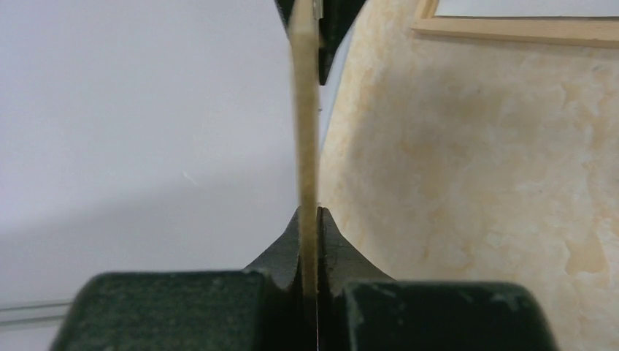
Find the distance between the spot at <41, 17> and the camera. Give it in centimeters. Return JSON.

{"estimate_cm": 42}

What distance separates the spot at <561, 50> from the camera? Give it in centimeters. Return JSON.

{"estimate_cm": 30}

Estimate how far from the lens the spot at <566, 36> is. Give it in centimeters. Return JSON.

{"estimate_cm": 29}

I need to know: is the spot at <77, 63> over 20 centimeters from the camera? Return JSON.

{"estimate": true}

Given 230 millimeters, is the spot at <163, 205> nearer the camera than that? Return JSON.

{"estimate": false}

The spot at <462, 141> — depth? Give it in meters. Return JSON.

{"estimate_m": 0.38}

